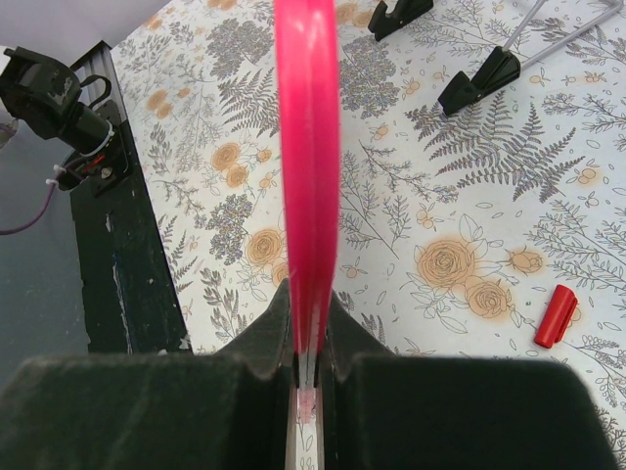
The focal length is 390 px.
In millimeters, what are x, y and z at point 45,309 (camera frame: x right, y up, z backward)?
(-340, -89, -482)

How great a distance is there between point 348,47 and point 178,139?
9.85 inches

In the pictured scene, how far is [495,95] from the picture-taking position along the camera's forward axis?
345mm

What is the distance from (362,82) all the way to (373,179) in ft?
0.426

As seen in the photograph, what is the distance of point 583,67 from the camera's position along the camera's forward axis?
1.056ft

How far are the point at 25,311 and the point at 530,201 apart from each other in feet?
1.949

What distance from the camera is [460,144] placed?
0.339 m

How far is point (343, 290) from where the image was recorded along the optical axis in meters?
0.326

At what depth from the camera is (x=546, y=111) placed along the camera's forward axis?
0.319m

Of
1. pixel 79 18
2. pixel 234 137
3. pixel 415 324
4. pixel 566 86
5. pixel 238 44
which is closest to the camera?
pixel 415 324

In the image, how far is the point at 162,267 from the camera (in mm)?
427

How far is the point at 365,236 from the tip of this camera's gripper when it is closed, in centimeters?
19.7

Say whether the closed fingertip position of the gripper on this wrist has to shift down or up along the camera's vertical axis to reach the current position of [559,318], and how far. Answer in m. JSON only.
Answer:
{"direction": "down", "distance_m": 0.032}

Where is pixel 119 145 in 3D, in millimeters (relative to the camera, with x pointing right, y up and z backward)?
(-286, 139, -565)

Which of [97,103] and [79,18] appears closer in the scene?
[97,103]

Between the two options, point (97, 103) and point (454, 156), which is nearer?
point (454, 156)

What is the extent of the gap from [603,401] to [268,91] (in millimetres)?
444

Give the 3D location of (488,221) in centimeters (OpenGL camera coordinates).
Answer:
(13.7, 1.4, -30.0)

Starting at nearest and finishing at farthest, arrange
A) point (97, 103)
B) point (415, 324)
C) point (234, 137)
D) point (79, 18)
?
point (415, 324) < point (234, 137) < point (97, 103) < point (79, 18)

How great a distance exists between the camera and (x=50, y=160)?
2.128 ft

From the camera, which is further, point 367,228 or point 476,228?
point 367,228

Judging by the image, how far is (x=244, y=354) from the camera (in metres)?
0.078

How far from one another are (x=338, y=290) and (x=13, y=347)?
17.14 inches

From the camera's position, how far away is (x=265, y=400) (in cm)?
4.6

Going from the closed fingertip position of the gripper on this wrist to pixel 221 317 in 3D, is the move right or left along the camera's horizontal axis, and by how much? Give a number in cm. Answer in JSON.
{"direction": "left", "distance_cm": 8.6}

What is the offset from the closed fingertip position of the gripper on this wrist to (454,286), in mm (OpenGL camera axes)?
(108, -16, -141)

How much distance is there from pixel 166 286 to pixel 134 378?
407 mm
